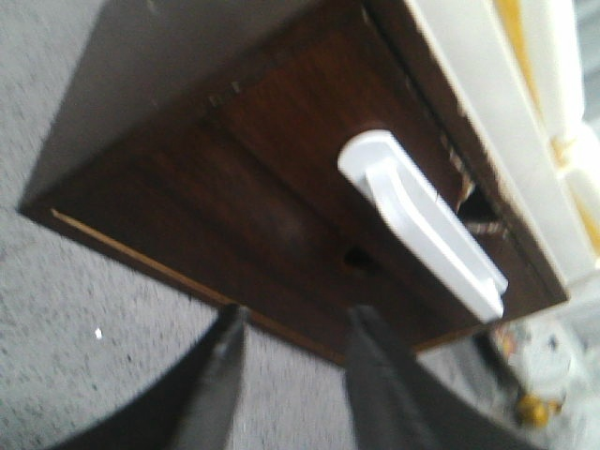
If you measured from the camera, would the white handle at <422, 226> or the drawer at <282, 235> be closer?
The white handle.
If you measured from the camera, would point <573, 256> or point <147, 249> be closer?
Point <147, 249>.
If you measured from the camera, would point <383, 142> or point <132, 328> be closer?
Point <383, 142>.
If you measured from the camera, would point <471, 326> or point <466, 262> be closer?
Point <466, 262>.
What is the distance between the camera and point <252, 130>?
20.6 cm.
